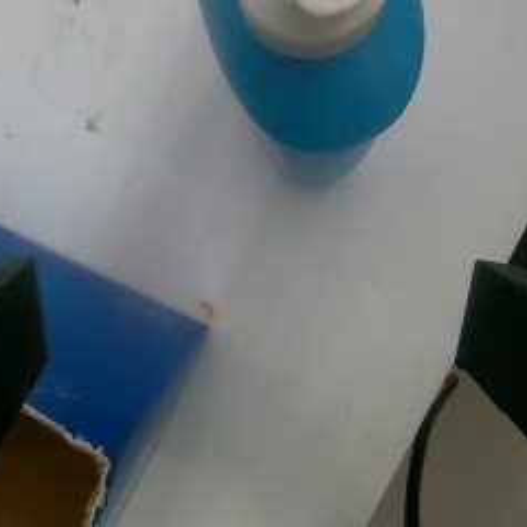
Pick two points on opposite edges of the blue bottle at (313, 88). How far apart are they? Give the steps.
Real size ≈ 4.6 cm
Opposite edges: (231, 88), (413, 88)
Apparent size = 413 - 231 = 182 px
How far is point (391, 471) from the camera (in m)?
0.289
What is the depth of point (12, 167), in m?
0.311
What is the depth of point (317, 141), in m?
0.126
